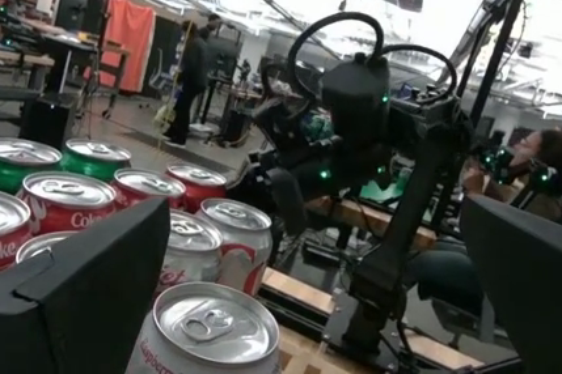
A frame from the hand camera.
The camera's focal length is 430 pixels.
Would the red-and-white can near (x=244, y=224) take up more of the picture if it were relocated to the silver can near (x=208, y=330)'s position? Yes
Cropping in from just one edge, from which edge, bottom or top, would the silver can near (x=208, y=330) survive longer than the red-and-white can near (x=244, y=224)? Top
